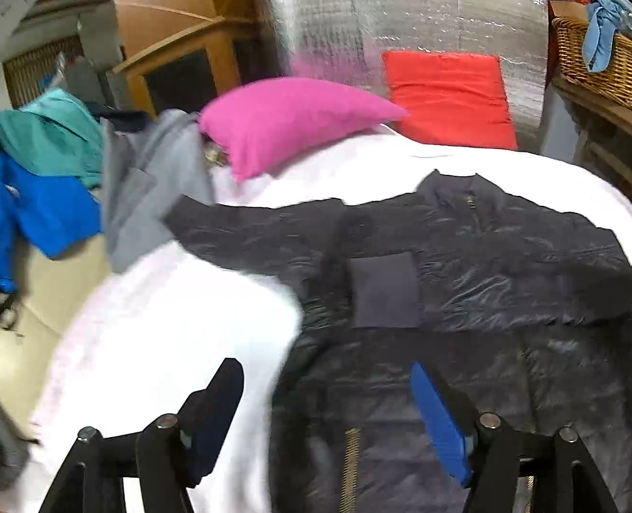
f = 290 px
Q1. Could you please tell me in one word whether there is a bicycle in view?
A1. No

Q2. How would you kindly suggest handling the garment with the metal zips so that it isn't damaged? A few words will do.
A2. Grip the fabric gently, avoiding the zips.

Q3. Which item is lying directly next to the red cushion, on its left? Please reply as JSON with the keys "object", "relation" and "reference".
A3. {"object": "pink pillow", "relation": "next to", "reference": "red cushion"}

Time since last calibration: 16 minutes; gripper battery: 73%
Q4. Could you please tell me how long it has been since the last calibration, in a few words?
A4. 16 minutes

Q5. Say the depth of the bed near (158, 341). Measure in mm.
A5. 345 millimetres.

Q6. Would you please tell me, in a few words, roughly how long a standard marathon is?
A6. About 42 kilometres

Q7. Which object, the spot at (345, 492) or the jacket near (493, 269), has more distance to the camera?
A7. That would be the jacket near (493, 269).

